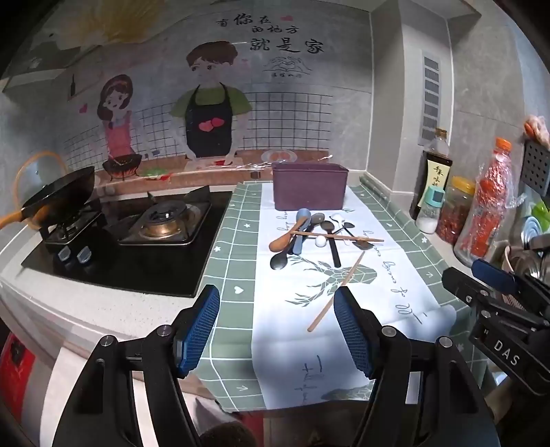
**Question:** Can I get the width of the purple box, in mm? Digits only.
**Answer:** 184

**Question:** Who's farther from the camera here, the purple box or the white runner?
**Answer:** purple box

